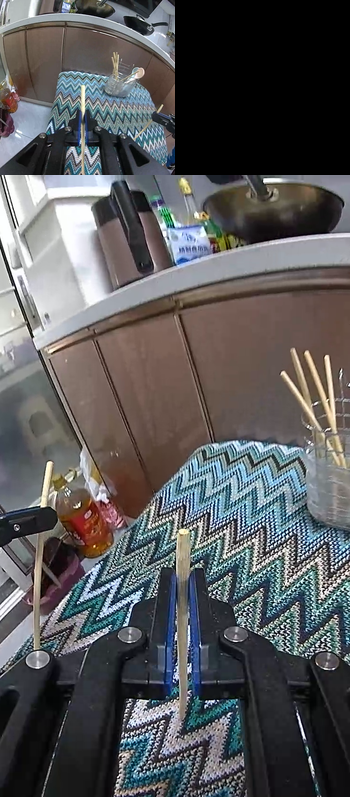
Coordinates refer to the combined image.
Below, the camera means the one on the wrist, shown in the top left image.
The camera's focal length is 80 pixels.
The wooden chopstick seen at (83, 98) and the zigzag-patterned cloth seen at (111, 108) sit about 25.3 cm from each other.
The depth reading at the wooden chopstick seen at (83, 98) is 12.8 cm.
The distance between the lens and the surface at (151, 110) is 36.9 cm.
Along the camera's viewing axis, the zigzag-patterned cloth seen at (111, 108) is 34.3 cm out.
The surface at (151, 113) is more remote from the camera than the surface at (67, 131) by 28.4 cm.
